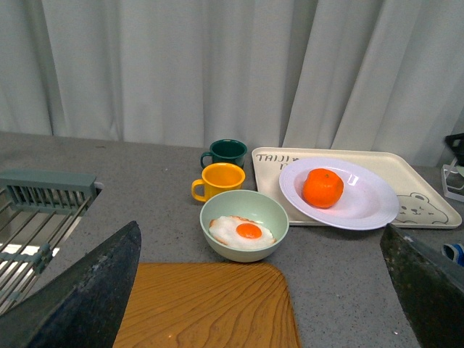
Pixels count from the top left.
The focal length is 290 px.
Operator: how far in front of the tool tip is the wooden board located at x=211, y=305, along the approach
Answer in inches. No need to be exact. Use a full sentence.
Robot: Looking down the gripper's axis, the fingertips are behind the wooden board located at x=211, y=305 by 6 in.
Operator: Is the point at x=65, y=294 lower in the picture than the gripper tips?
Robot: Yes.
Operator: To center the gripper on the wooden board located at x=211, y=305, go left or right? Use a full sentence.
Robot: The side of the gripper that the wooden board located at x=211, y=305 is on is the left.
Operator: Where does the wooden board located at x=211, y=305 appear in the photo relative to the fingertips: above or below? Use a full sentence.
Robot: The wooden board located at x=211, y=305 appears below the fingertips in the photo.
